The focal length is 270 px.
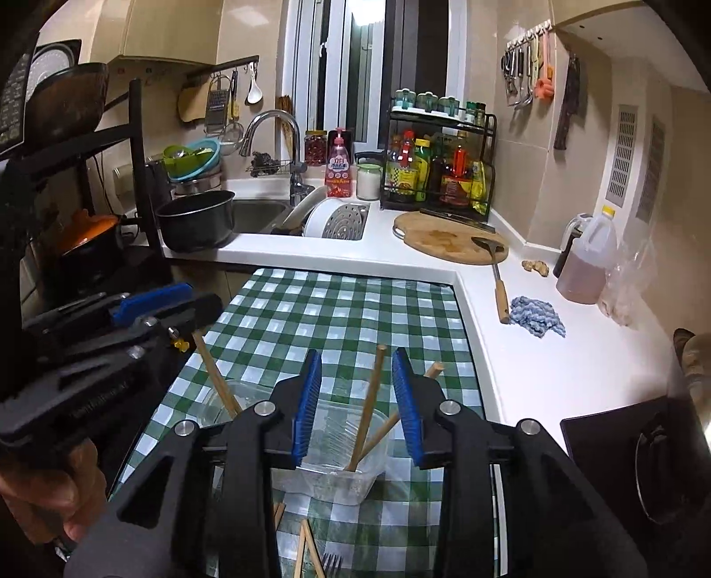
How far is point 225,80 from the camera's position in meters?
0.83

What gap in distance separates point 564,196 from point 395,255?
1.652 ft

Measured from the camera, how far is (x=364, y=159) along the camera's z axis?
40.52 inches

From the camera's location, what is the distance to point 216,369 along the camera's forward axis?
196 mm

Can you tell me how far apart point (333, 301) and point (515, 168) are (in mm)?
685

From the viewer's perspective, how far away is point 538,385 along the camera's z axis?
0.32 meters

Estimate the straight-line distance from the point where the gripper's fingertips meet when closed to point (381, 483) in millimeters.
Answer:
239

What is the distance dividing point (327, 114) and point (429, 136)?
461mm

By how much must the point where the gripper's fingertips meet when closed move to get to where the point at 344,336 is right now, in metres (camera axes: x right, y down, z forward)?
(-0.020, 0.043, 0.349)

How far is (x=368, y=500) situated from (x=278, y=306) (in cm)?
40.1

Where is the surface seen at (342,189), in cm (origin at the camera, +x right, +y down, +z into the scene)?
(-4.8, -39.8, 101.6)

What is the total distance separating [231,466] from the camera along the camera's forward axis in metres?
0.05

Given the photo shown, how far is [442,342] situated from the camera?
0.48 meters

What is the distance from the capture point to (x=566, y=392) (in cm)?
30.6

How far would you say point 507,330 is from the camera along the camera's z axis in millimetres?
428

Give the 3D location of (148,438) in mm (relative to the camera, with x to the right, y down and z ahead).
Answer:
(-299, 213, 264)

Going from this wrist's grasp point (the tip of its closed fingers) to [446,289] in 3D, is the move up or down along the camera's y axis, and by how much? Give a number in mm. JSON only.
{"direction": "up", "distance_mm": 41}

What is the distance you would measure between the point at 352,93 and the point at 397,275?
34.42 inches

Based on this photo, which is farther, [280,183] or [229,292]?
[280,183]

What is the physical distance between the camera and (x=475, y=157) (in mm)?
903

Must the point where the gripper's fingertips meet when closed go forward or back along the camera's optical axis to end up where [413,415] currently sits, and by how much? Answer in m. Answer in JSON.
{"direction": "back", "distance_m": 0.051}

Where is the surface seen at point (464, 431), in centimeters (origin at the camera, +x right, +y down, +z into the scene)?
(3.1, 4.0, 6.6)

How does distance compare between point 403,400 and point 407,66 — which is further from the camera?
point 407,66

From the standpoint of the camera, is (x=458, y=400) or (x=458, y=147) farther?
(x=458, y=147)

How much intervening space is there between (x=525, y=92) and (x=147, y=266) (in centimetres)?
122.5

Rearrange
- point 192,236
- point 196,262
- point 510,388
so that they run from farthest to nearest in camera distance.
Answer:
point 196,262, point 192,236, point 510,388

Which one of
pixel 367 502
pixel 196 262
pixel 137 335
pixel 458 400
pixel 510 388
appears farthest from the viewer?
pixel 196 262
